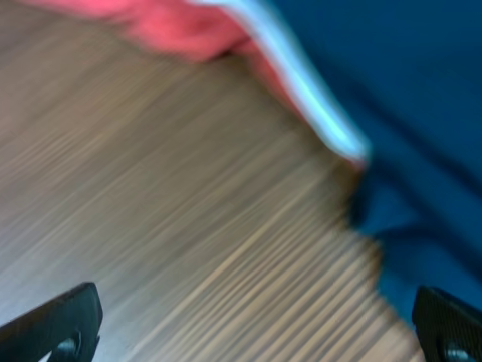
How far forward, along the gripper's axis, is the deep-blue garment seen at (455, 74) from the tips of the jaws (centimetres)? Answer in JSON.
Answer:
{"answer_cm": 14.0}
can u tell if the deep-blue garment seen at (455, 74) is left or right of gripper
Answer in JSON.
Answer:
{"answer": "right"}
